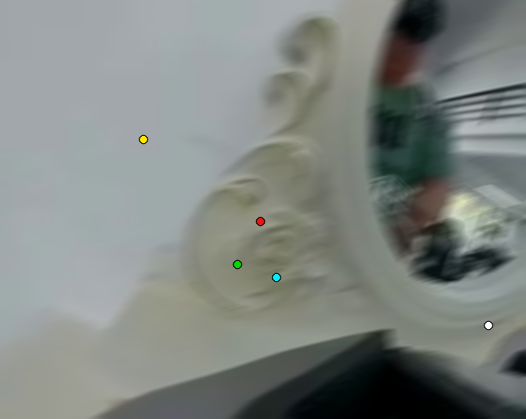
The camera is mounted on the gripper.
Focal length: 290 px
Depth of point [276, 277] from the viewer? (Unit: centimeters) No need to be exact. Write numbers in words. Thirty centimetres.
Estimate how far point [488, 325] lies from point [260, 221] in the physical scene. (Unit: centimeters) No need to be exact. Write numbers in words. Thirty-eight centimetres.
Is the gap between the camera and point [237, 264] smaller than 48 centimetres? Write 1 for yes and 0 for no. 1
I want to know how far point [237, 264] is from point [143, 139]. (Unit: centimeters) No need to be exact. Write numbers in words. Sixteen centimetres.
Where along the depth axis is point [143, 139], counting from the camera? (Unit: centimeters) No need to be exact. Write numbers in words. Thirty-two centimetres.
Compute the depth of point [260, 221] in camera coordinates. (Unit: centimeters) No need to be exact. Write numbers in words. Twenty-nine centimetres.
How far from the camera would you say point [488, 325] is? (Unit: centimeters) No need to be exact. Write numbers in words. Thirty-four centimetres.
